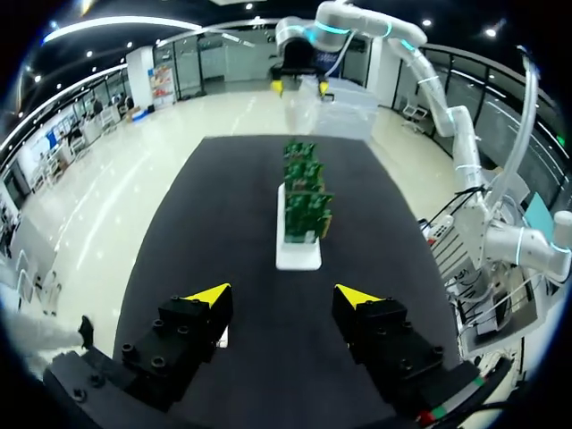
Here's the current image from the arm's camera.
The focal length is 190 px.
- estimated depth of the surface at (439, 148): 10.1 feet.
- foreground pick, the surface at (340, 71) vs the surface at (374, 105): The surface at (374, 105).
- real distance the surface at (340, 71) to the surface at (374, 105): 10.5 feet.
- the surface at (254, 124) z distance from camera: 8.9 feet.
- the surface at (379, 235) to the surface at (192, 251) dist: 1.3 feet.
